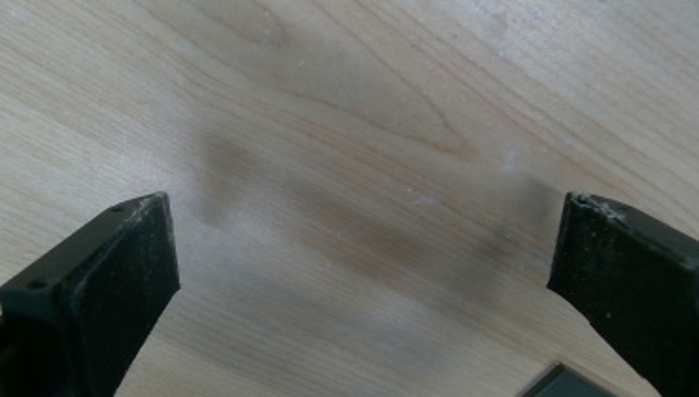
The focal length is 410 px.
Q: Along the viewing direction, how far away is the point at (238, 4), in millimetres? A rough figure will do.
A: approx. 86 mm
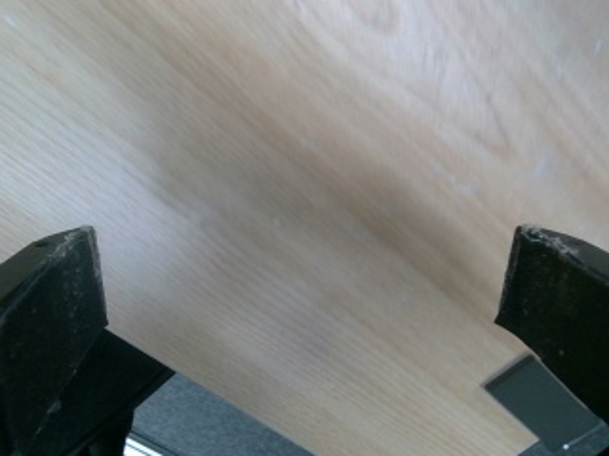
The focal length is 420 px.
Q: Along the viewing direction, how far away is the point at (198, 78), in millimetres? A rough figure will do.
A: approx. 104 mm
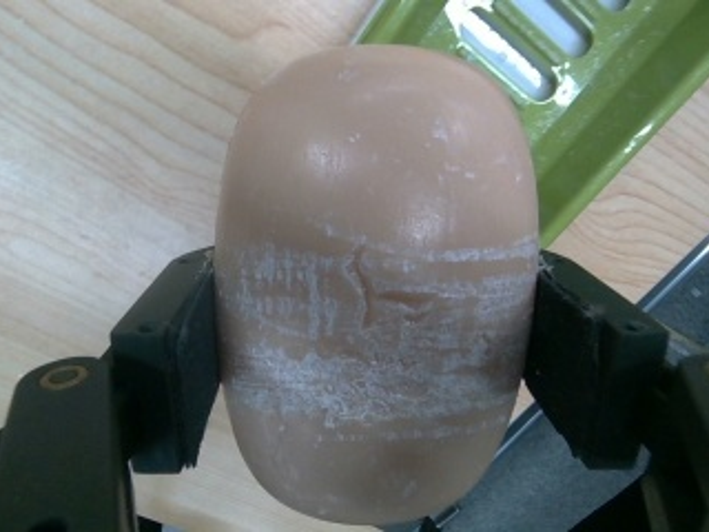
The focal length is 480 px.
Q: Along the viewing direction, how far away is the point at (129, 415), in millimetres? A rough figure will do.
A: approx. 64 mm
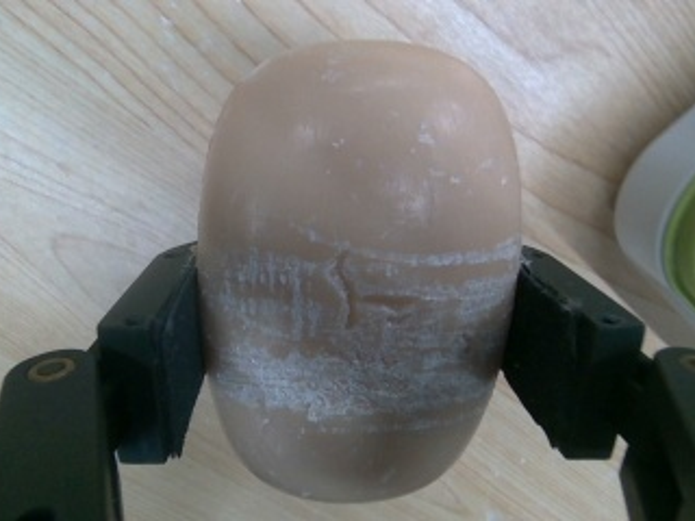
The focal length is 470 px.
Q: Along the viewing direction, how far away is the point at (153, 372), in millimetres? A rough figure will do.
A: approx. 64 mm
